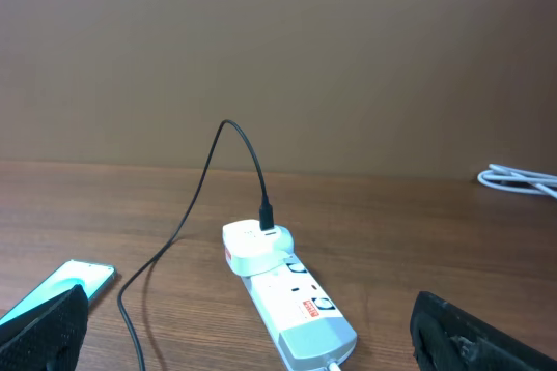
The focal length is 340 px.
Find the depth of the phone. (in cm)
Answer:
37.2 centimetres
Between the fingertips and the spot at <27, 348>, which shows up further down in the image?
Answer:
the spot at <27, 348>
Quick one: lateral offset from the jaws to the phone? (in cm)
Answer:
17.8 centimetres left
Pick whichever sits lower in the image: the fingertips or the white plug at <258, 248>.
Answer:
the fingertips
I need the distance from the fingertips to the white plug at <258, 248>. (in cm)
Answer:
24.3 centimetres
